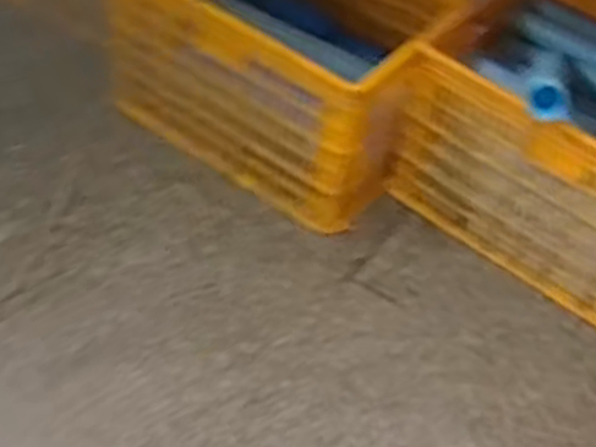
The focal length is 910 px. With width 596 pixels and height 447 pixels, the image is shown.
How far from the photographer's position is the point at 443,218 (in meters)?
1.836

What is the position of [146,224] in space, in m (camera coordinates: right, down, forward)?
(-0.291, 0.001, 1.748)

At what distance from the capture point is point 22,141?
190.7 cm

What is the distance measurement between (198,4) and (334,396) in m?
0.746

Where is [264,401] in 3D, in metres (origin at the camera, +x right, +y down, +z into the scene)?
(-0.056, 0.298, 1.558)

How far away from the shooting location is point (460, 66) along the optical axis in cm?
160.3

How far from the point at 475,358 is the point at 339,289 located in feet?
0.939

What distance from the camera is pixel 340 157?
165.8cm

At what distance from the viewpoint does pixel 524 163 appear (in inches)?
63.52

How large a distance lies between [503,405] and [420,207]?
0.450 metres

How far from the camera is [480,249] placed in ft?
5.897

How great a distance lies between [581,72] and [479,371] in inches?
24.05

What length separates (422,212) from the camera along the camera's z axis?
1.862 meters

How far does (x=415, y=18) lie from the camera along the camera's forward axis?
1854 millimetres

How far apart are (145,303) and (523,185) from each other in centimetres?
71.4

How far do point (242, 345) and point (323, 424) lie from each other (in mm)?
204

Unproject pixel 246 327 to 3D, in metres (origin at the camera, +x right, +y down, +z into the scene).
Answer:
(-0.091, 0.184, 1.634)

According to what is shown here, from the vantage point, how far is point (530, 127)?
5.112ft
